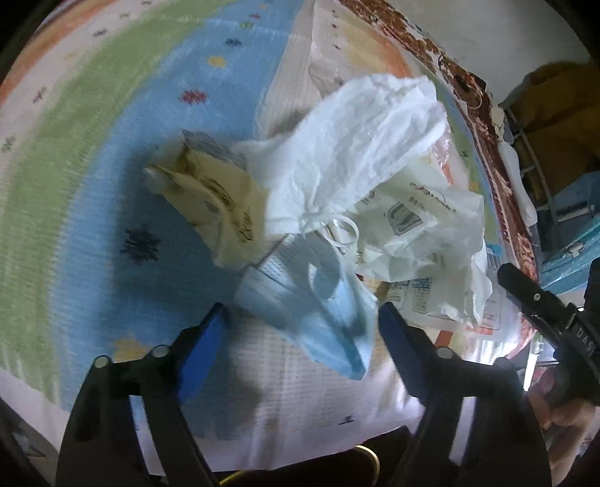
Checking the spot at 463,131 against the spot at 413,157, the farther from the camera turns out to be the spot at 463,131.
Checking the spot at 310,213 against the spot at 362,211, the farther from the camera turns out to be the spot at 362,211.
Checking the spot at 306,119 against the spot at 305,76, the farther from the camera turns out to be the spot at 305,76.
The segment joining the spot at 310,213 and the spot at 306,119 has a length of 5 cm.
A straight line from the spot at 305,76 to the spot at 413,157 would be 18 cm long.
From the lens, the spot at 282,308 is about 11 cm away.
